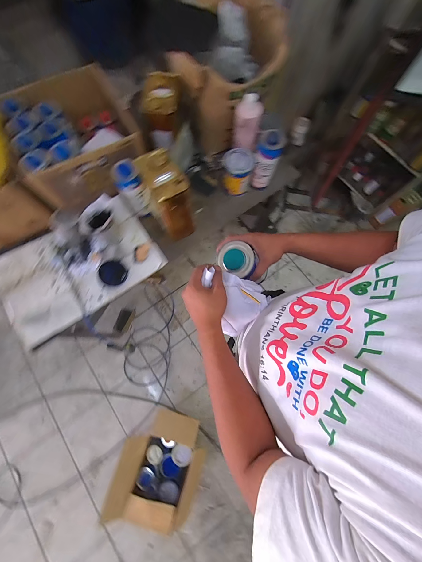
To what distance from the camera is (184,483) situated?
109.7 cm

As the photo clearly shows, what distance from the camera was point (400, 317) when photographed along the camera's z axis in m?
0.200

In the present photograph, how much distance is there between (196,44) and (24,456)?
2.131 metres

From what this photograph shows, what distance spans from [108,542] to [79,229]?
1535 millimetres

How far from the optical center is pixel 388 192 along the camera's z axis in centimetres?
129.8

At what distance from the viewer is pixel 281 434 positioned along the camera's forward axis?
319mm

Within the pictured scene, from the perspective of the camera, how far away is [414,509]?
0.130 metres

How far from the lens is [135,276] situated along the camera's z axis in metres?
0.767

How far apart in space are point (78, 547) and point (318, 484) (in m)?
1.619

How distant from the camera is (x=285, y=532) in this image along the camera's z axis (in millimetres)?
197

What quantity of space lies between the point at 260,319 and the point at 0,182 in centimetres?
80.6

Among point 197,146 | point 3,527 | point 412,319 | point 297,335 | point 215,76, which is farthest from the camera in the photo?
point 3,527

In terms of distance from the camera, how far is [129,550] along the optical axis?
106.1cm

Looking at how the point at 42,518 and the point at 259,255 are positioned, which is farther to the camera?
the point at 42,518

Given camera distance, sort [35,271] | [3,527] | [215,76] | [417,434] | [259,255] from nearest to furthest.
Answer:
1. [417,434]
2. [259,255]
3. [215,76]
4. [35,271]
5. [3,527]

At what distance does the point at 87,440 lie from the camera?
120.2cm

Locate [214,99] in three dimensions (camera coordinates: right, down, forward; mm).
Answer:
(13, -608, 714)

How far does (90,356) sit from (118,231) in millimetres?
922

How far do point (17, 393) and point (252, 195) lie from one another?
1.752 m

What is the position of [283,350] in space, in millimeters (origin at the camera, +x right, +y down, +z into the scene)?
(103, 99, 303)

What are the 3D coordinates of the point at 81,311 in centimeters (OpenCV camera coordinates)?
(-43.6, 10.2, 71.8)

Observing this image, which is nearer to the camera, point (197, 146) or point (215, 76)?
point (215, 76)

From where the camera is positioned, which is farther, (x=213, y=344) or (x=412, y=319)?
(x=213, y=344)
